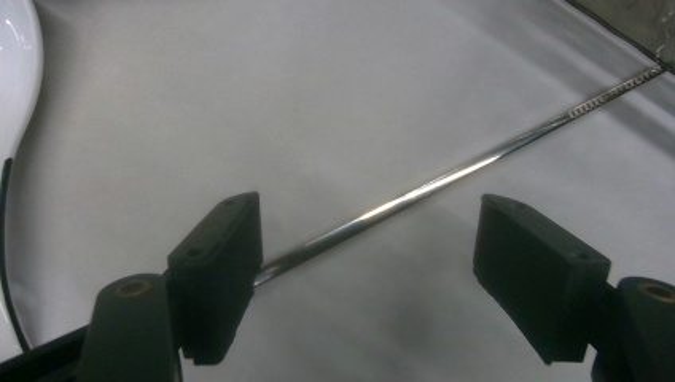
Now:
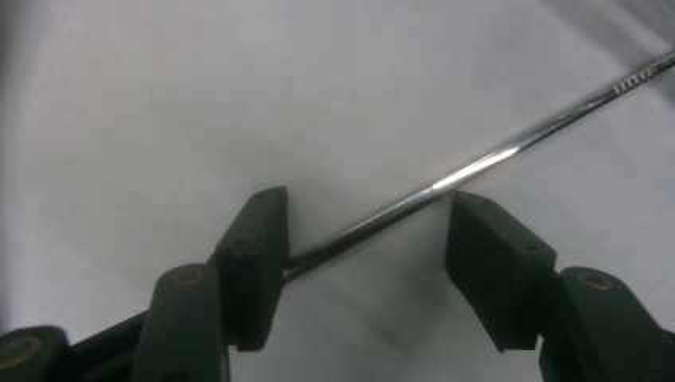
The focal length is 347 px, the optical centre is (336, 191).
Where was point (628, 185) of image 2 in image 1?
[593, 193]
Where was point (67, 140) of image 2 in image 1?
[100, 169]
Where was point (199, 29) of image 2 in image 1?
[218, 71]
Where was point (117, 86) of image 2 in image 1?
[145, 121]
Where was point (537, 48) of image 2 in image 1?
[504, 80]
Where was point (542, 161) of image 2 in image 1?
[516, 175]
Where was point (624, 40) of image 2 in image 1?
[575, 72]
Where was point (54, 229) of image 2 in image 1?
[84, 249]
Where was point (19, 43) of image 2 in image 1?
[64, 88]
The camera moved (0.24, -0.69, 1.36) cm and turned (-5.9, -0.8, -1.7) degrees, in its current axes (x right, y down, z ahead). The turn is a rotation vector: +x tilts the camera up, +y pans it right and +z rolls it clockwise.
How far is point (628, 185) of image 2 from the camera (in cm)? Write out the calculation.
Match in image 1: (593, 193)
Lens distortion: small
Without the rotation = (593, 193) rotated by (5.9, 0.8, 1.7) degrees = (602, 165)
Shift in x = 602 - 628 = -26 px
Pixels from centre = 602 - 336 = 266 px
Depth = (focal length · move right - pixels from centre · move ahead) / shift = (347 · 0.24 - 266 · 1.36) / (-26) = (83.28 - 361.76) / (-26) = -278.48 / (-26) = 10.7 cm
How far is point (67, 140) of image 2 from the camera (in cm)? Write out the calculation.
Match in image 1: (100, 169)
Lens distortion: small
Without the rotation = (100, 169) rotated by (5.9, 0.8, 1.7) degrees = (105, 126)
Shift in x = 105 - 67 = 38 px
Pixels from centre = 105 - 336 = -231 px
Depth = (focal length · move right - pixels from centre · move ahead) / shift = (347 · 0.24 - (-231) · 1.36) / 38 = (83.28 - (-314.16)) / 38 = 397.44 / 38 = 10.5 cm
